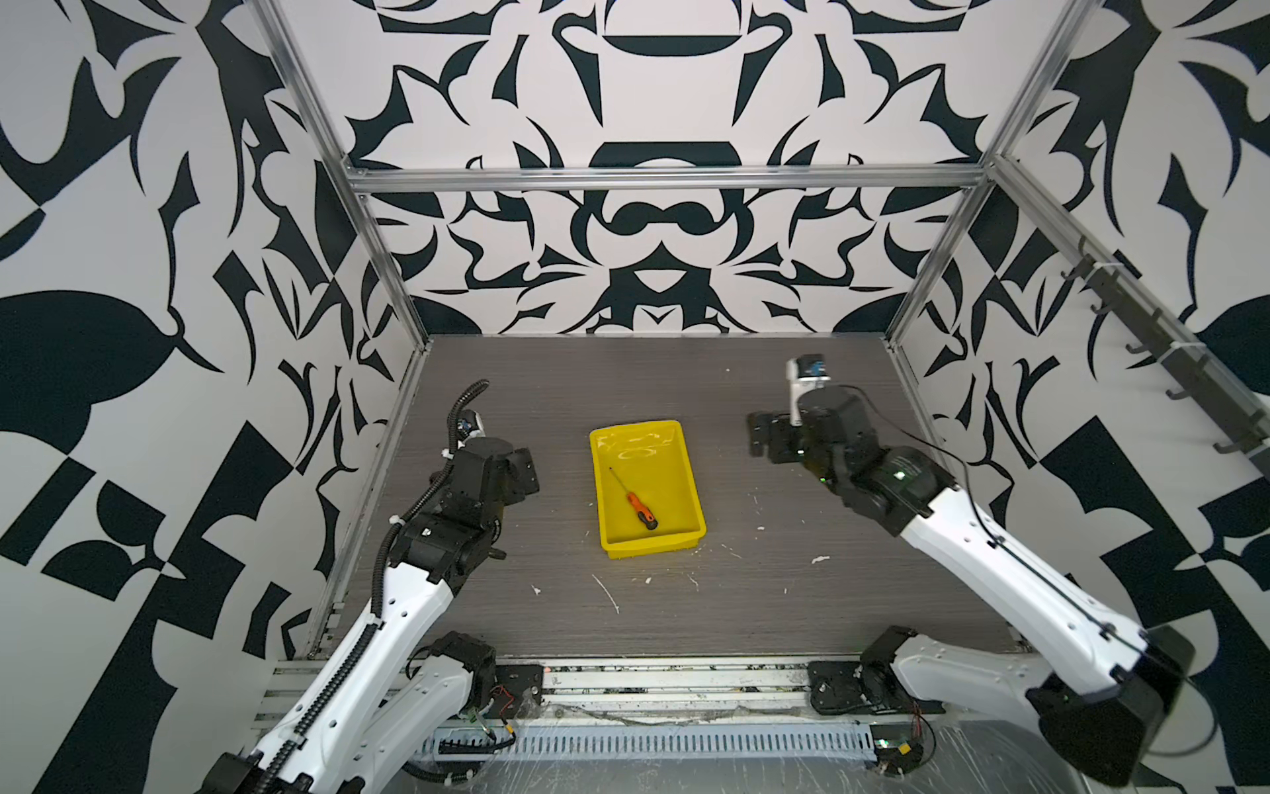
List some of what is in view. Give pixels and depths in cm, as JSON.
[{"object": "yellow plastic bin", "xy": [649, 501], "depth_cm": 94.6}]
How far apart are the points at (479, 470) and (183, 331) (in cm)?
42.5
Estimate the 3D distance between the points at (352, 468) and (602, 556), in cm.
54.2
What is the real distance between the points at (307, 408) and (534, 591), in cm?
50.6
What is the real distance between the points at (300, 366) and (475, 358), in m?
0.450
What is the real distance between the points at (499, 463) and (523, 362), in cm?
70.3
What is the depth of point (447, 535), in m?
0.528
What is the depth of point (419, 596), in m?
0.484
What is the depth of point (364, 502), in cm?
101.3
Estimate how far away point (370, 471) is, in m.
1.063
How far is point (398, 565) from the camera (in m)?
0.505
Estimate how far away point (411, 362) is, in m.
1.262
